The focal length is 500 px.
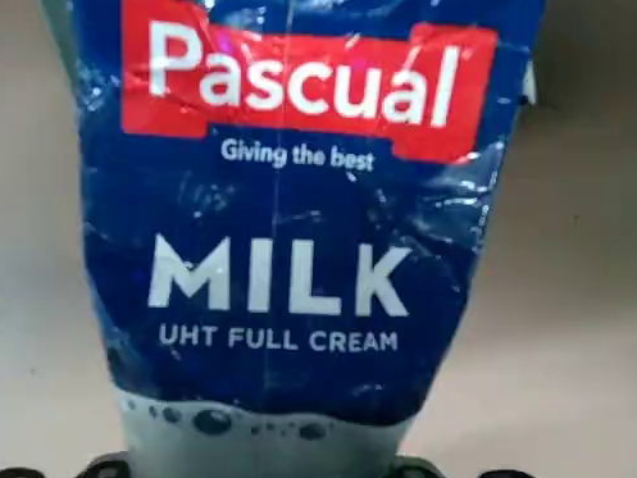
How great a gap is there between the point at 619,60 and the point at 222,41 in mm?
332

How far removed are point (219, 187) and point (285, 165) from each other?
0.010 metres

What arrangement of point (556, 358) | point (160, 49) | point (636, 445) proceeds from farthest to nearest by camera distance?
point (636, 445)
point (556, 358)
point (160, 49)

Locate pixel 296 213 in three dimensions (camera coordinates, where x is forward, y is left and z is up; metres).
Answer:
(0.077, 0.003, 0.004)

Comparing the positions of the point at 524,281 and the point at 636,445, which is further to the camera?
the point at 636,445

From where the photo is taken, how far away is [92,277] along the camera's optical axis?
0.075 meters

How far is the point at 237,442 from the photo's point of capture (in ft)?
0.275

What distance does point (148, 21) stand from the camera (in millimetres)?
69

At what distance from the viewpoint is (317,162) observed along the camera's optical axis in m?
0.075

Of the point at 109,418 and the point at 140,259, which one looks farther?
the point at 109,418

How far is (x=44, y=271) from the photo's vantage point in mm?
320

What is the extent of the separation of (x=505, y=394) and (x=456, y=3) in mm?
405

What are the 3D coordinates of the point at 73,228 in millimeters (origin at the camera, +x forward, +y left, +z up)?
(312, 158, 7)

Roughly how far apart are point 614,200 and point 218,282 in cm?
36.1

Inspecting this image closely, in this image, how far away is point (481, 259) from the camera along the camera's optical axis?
1.191 feet

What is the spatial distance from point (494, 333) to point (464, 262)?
0.336 metres

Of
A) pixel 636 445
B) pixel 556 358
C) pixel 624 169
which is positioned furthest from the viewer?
pixel 636 445

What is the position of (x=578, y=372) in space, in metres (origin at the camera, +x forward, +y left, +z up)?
(0.417, -0.216, -0.111)

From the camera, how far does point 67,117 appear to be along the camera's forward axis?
0.287 metres

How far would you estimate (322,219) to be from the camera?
7.7cm

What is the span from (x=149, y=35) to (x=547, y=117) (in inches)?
12.39

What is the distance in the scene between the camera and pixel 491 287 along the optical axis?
37.3 centimetres

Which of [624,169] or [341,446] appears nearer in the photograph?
[341,446]
